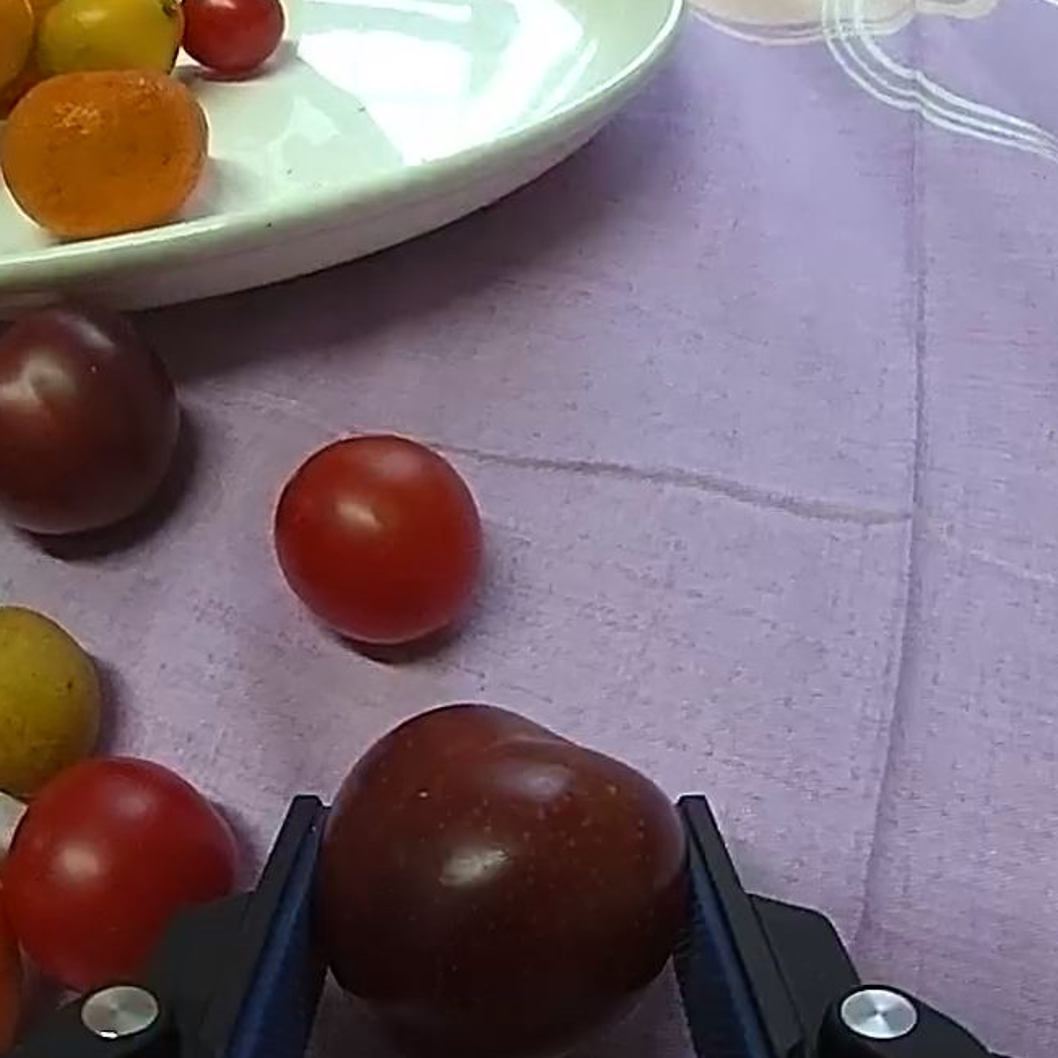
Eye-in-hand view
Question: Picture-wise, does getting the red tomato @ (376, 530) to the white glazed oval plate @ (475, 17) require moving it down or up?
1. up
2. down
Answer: 1.

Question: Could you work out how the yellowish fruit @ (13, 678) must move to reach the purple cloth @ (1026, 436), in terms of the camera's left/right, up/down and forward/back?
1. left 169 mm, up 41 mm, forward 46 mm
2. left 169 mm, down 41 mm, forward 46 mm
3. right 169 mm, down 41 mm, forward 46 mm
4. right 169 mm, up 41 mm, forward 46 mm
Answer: 4.

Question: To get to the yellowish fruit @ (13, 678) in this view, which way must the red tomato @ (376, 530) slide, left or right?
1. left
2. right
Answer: 1.

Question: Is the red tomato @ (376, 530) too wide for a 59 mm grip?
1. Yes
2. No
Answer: 2.

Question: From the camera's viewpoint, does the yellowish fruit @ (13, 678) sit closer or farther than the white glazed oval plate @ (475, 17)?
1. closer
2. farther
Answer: 1.

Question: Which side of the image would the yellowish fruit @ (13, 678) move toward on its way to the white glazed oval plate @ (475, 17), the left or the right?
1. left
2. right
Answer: 2.

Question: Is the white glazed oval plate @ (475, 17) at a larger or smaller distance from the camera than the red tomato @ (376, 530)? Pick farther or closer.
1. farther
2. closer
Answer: 1.

